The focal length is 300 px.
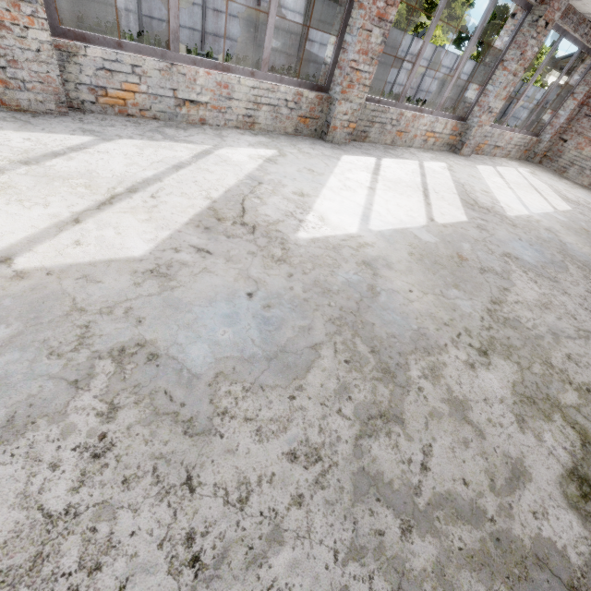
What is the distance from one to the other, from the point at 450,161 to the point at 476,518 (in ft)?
25.2

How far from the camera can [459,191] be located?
18.0 ft

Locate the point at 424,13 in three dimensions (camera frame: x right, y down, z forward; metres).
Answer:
(9.35, -20.47, 21.44)

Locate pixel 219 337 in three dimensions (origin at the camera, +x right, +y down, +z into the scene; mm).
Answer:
(-480, 265, 1861)

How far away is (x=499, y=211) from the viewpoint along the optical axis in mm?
5277

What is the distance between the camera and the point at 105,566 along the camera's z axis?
105 cm

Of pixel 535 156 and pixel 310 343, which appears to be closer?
pixel 310 343

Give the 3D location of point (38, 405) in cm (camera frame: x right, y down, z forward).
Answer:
(-117, 50, 135)

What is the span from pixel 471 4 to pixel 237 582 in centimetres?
4091

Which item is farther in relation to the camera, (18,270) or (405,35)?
(405,35)

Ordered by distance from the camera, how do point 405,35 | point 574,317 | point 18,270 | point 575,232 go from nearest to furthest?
1. point 18,270
2. point 574,317
3. point 575,232
4. point 405,35

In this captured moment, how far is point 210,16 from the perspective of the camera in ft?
48.6

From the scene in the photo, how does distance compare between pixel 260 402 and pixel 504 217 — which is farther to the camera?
pixel 504 217

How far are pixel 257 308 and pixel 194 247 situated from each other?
2.61 feet

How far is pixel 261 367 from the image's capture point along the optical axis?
179 centimetres

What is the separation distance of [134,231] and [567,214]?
8259mm

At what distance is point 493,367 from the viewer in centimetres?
232

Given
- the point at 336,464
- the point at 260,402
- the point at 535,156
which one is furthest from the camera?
the point at 535,156

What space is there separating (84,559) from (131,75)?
4.74 m

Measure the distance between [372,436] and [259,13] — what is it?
69.7 feet

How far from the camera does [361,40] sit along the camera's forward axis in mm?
4582

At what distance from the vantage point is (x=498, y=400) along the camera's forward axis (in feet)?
6.84

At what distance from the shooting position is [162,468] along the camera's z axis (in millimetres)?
1300
